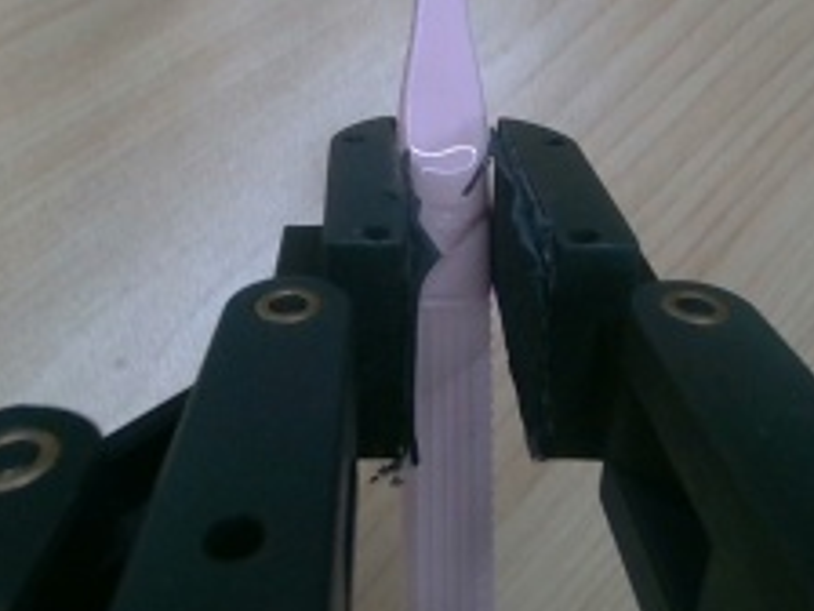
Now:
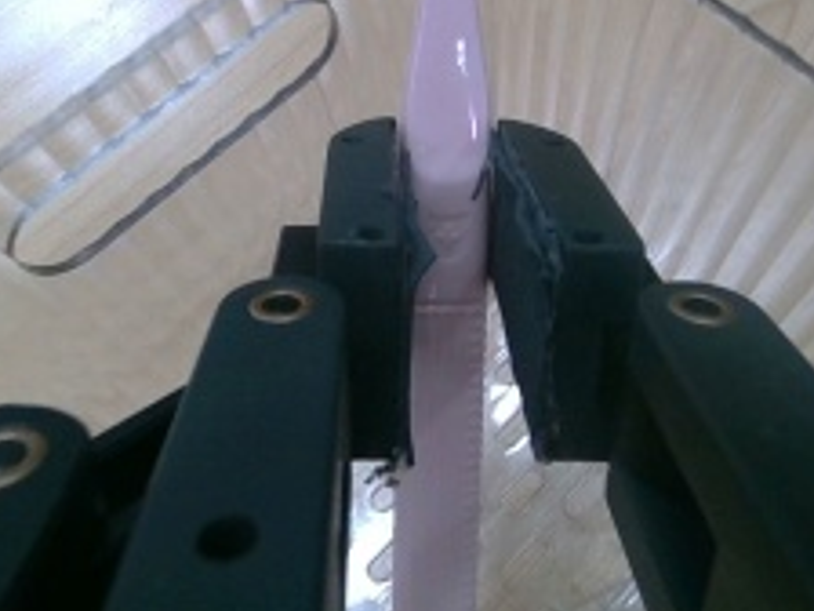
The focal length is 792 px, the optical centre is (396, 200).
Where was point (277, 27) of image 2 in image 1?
out of view
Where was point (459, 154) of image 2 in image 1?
moved
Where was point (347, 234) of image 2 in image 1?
on the gripper
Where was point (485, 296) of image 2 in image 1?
on the gripper
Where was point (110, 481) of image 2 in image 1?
on the gripper
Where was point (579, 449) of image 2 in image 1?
on the gripper
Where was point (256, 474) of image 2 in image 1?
on the gripper
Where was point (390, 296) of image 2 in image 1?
on the gripper
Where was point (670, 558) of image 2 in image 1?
on the gripper
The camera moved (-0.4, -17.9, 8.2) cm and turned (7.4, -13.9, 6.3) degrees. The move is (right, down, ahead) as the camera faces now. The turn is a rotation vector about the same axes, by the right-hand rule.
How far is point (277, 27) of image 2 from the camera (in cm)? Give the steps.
Match in image 1: out of view, so can't triangulate
Depth ≈ 25.1 cm
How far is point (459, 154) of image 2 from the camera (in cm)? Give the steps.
Match in image 1: it moved, so can't triangulate
Depth ≈ 10.3 cm
